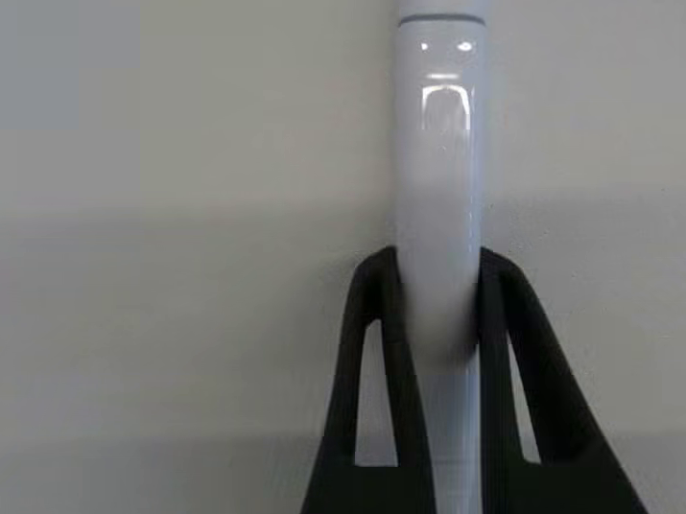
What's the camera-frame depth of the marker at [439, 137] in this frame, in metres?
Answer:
0.111 metres
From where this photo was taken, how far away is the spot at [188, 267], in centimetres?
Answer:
13.0 centimetres
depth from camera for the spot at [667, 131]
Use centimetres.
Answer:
11.9 centimetres
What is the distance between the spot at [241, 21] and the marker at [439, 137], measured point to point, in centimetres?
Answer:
4.7 centimetres
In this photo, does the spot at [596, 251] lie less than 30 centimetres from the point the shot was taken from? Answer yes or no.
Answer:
yes
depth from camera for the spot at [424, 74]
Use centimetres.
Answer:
11.2 centimetres
